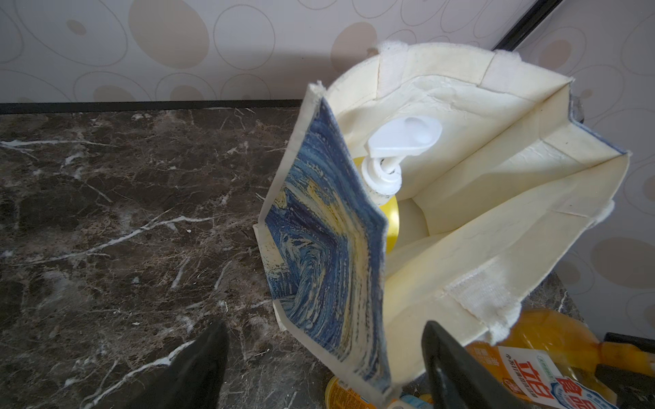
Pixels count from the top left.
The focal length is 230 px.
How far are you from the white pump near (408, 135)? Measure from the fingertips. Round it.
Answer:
About 4 in
